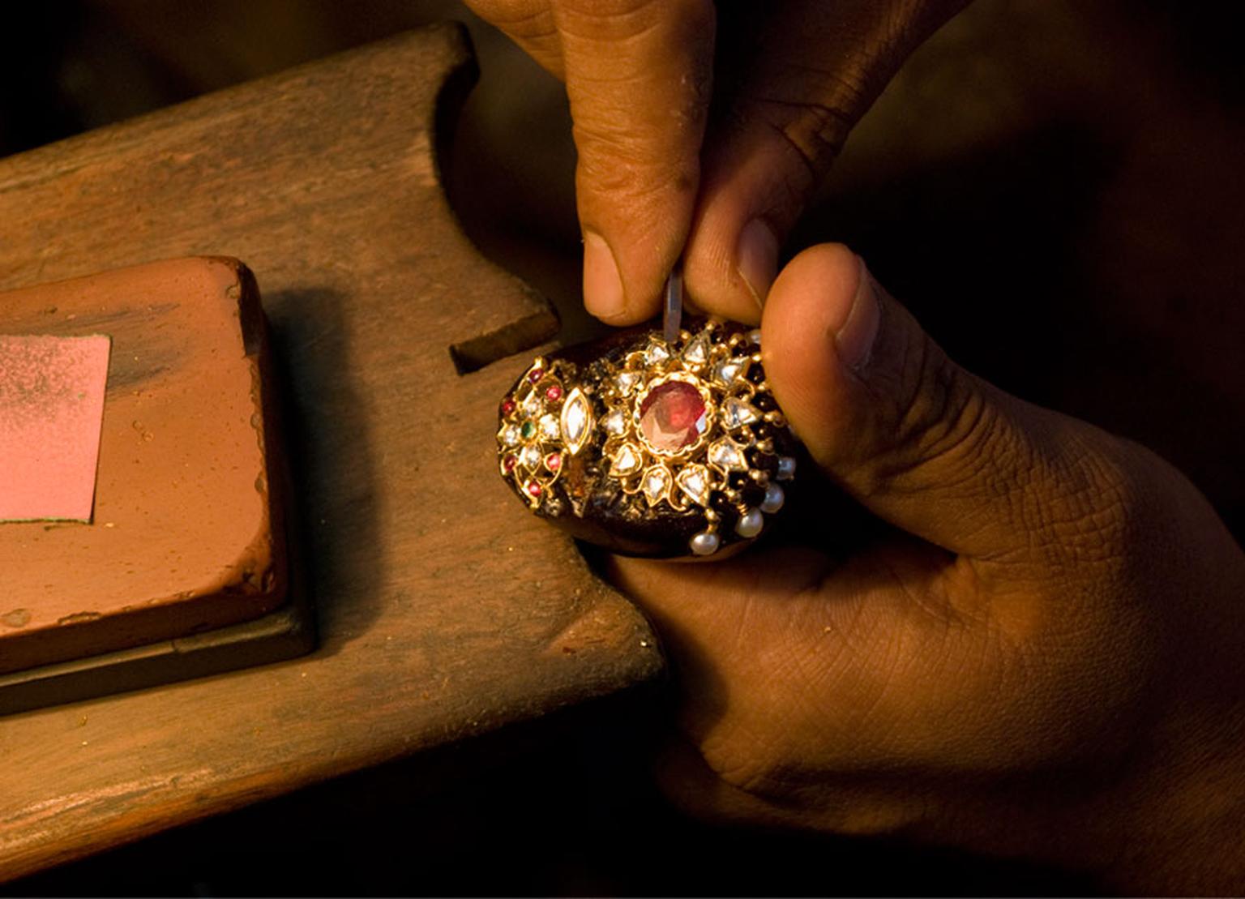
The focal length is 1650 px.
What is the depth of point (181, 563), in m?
0.267
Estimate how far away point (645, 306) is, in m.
0.293
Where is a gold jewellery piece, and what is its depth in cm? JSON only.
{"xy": [652, 443], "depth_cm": 27.4}
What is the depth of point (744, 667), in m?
0.300
